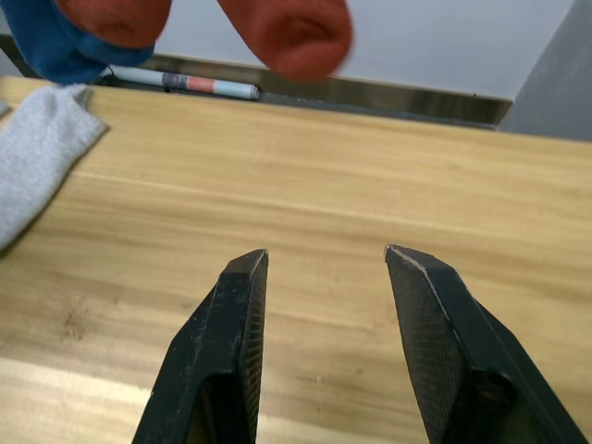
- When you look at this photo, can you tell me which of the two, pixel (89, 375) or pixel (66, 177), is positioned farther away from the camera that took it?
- Probably pixel (66, 177).
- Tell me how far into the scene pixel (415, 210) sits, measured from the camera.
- Looks like 322 mm.
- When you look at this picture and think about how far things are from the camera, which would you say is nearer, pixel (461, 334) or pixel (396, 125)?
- Pixel (461, 334).
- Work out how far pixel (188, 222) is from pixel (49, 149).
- Just about 150 mm.
